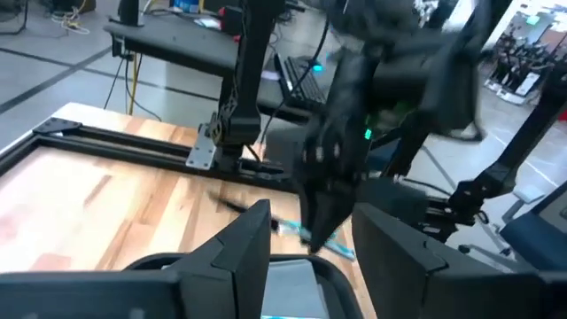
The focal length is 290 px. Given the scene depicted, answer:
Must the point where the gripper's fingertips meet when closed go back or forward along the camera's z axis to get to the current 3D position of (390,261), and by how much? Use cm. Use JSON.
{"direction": "back", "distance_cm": 3.5}

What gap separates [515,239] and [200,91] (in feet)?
9.020

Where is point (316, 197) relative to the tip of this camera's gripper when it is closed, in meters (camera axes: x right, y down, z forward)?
(0.021, 0.016, 0.182)

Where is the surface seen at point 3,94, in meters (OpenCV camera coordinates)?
(-1.950, -0.468, 1.967)

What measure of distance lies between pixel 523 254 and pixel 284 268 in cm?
181.3

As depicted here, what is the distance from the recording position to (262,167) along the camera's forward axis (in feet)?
2.190

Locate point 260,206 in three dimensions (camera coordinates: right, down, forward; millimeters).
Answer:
(-9, 15, 99)

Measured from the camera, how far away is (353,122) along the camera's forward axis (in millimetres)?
264

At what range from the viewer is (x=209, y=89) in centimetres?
296.9

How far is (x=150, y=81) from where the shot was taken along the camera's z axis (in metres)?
2.725

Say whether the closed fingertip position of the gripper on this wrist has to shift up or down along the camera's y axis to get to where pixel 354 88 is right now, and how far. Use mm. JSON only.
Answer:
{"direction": "up", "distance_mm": 88}

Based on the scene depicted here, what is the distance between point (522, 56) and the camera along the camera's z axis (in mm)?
4236

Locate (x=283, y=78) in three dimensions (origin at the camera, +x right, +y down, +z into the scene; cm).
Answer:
(-1.1, -29.0, 99.5)

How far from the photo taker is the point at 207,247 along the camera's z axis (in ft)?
0.224

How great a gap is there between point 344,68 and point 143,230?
402 millimetres

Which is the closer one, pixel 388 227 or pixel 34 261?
pixel 388 227

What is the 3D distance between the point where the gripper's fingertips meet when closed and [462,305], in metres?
0.064

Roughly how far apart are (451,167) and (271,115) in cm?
275.2

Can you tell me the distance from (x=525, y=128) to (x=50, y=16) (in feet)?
14.470

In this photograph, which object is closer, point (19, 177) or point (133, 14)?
point (19, 177)

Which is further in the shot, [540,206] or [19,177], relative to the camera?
[540,206]

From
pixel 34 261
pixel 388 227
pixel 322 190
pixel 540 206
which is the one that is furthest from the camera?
pixel 540 206

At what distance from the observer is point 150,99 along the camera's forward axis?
8.086 feet

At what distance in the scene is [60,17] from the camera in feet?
10.678

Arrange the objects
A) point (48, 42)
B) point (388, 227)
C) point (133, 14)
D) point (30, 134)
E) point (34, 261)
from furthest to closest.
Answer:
1. point (48, 42)
2. point (133, 14)
3. point (30, 134)
4. point (34, 261)
5. point (388, 227)

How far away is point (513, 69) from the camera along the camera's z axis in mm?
4359

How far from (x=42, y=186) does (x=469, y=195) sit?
88.7 cm
